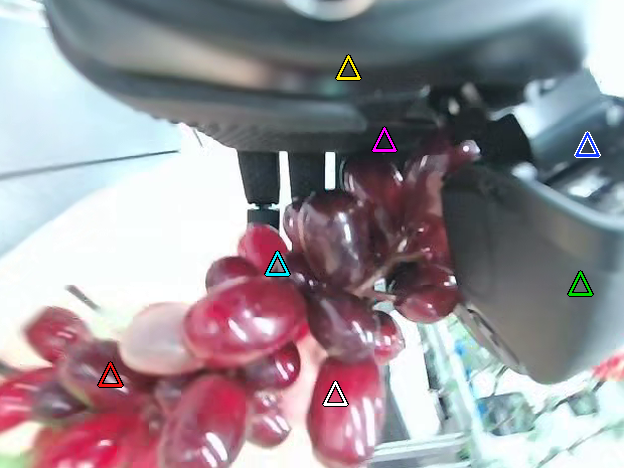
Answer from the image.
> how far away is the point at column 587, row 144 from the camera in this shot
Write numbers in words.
six centimetres
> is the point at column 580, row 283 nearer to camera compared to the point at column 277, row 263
yes
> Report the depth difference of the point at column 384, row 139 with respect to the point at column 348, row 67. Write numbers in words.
three centimetres
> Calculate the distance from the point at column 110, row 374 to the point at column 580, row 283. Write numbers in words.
eleven centimetres
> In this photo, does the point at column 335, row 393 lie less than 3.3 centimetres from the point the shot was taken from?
no
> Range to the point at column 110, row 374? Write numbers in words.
eight centimetres
